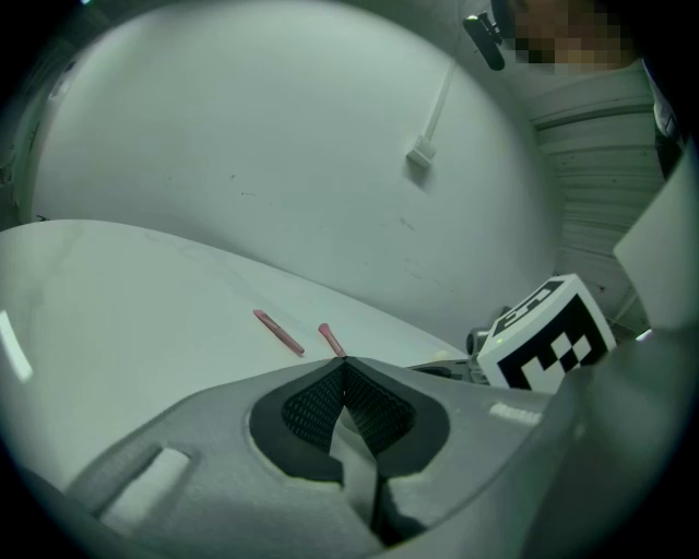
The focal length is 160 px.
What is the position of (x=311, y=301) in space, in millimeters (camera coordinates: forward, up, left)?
(385, -59, 84)

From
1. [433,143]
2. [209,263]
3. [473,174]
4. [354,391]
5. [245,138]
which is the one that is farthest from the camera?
[473,174]

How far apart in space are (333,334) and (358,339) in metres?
0.06

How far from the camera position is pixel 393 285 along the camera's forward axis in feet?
2.00

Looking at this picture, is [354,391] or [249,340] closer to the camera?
[354,391]

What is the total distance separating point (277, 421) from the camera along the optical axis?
0.137 ft

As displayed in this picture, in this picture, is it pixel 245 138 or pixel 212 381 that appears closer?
pixel 212 381

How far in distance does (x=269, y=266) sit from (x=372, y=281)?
35.1cm

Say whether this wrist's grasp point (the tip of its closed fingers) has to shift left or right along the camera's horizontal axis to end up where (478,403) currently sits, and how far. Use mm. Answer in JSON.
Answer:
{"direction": "right", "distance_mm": 43}

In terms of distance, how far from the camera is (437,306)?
68.7 cm

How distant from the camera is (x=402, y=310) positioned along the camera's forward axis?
645 mm

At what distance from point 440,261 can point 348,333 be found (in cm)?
52.9

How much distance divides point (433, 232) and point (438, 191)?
16.3cm

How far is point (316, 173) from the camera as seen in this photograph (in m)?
0.46

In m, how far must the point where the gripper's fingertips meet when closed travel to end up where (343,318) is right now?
0.27

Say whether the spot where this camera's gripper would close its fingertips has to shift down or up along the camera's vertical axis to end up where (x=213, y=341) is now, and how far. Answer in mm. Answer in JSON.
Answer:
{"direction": "down", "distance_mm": 19}

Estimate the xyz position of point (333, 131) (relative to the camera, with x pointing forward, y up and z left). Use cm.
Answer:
(42.8, 47.0, 4.3)

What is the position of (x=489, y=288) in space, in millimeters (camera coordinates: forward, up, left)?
(760, -65, -806)

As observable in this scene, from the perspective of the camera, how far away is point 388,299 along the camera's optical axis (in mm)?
617

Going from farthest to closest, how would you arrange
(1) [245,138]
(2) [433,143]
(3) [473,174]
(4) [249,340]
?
(3) [473,174], (2) [433,143], (1) [245,138], (4) [249,340]

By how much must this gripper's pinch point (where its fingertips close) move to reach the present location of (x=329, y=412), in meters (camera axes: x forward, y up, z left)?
(-0.029, -0.026, 0.018)

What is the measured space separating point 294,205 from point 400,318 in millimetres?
575

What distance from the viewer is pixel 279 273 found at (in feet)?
1.53

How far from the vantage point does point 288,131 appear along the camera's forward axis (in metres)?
0.40

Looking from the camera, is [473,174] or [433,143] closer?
[433,143]

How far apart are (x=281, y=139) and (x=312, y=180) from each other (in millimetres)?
175

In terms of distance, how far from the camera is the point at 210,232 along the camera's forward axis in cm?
42.7
